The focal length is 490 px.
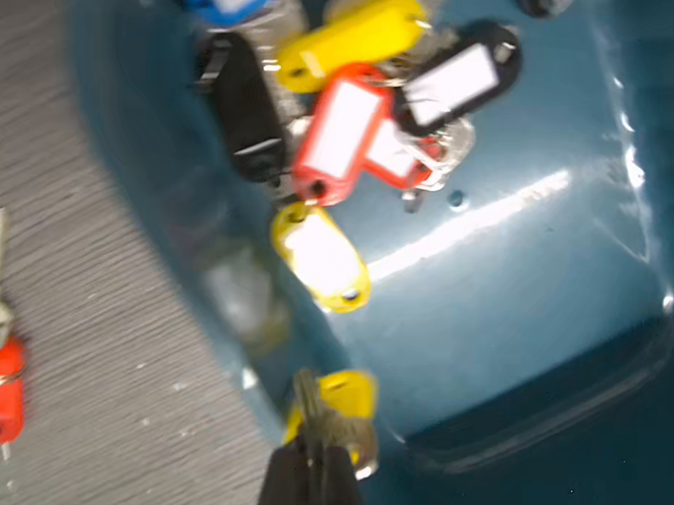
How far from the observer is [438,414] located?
0.22m

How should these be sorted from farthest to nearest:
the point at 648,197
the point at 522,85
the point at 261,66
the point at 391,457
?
the point at 391,457, the point at 648,197, the point at 522,85, the point at 261,66

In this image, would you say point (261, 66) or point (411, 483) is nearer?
point (261, 66)

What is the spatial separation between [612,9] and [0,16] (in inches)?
7.90

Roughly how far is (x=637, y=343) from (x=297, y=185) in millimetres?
161

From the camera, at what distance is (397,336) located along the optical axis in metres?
0.21

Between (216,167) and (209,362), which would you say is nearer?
(216,167)

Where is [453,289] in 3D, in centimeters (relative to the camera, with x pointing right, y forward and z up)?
(4.5, 20.2, -1.3)

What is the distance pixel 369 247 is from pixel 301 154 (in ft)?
0.16

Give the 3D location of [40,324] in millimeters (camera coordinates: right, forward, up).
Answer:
(-115, 184, -26)

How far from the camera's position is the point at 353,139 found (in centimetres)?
15.7

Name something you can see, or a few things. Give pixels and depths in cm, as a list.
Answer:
- keys [345,41]: 14.6 cm

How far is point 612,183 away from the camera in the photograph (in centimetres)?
19.4

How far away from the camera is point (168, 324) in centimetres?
19.2

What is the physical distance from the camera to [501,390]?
0.22m

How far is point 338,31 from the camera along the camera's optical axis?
145mm

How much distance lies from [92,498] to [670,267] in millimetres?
259

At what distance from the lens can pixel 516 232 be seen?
196 millimetres
